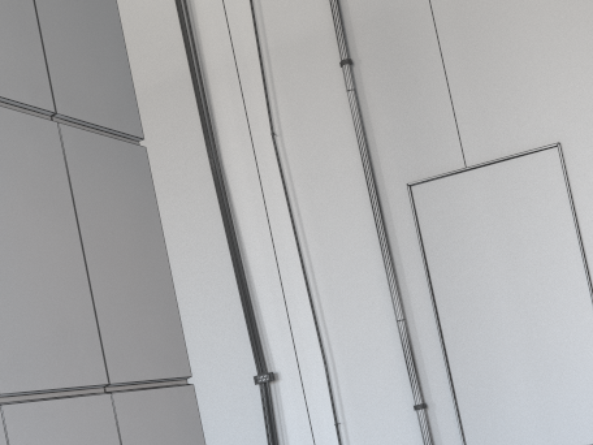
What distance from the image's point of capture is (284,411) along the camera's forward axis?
5.44m

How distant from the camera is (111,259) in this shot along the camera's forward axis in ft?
11.8

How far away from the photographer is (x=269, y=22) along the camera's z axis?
5631 millimetres

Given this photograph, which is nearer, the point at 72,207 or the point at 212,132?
the point at 72,207

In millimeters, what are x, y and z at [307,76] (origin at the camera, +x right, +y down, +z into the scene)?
(57, -683, 5532)

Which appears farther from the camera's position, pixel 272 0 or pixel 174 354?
pixel 272 0

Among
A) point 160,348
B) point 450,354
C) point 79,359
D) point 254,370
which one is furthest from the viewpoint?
point 254,370

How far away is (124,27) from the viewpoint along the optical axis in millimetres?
5939

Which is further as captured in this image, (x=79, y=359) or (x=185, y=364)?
(x=185, y=364)

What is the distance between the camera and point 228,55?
18.7 ft

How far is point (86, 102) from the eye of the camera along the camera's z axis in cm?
372

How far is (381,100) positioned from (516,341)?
128 cm

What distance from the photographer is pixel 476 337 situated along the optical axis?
16.7 ft

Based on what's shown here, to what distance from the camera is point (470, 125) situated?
17.1 ft

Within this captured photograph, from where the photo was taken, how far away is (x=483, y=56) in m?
5.21

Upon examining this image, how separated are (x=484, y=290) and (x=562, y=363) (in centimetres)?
48

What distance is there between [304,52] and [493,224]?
123 centimetres

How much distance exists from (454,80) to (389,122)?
357 millimetres

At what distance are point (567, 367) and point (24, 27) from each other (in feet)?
8.87

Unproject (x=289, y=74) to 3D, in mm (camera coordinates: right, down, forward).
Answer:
(-28, -693, 5570)

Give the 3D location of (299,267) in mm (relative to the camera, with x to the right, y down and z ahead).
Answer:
(17, 213, 5473)

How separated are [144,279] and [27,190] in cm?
59

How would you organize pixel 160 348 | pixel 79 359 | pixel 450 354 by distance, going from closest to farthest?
pixel 79 359 < pixel 160 348 < pixel 450 354
